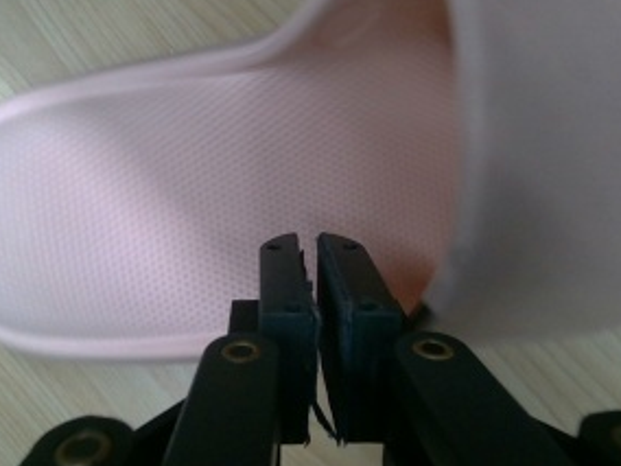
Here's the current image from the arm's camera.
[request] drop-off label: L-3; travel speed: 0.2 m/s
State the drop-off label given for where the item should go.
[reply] The drop-off label is L-3.
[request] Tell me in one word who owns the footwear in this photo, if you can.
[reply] Unknown
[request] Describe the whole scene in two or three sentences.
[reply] A pale pink slipper with a textured, dotted insole lies on a light surface with a wood-like grain. Its wide strap is on the right, and the black jaws of a gripper reach in from the bottom of the view.
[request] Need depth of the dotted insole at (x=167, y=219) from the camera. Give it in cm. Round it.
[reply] 15
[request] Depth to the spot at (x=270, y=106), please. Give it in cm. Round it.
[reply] 15
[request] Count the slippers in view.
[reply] One slipper
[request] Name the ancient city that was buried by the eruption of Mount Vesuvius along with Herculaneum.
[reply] Pompeii
